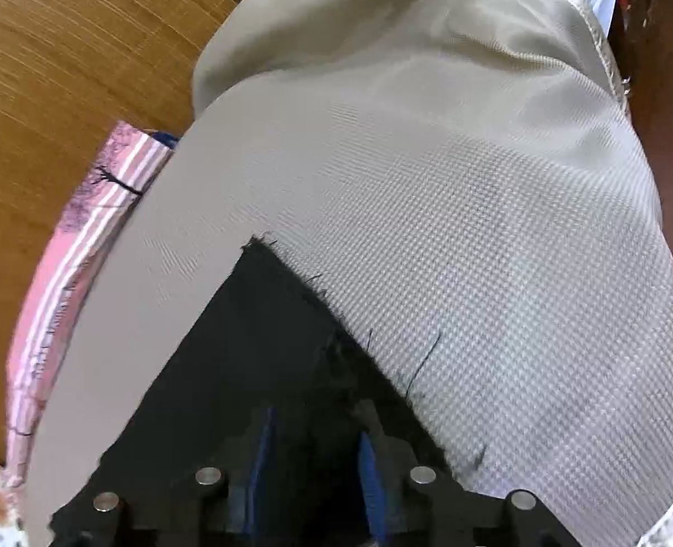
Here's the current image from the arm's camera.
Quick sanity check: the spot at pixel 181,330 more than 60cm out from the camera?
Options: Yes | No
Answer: No
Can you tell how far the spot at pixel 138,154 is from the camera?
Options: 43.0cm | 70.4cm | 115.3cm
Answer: 43.0cm
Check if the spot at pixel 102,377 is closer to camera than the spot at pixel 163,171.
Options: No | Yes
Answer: Yes
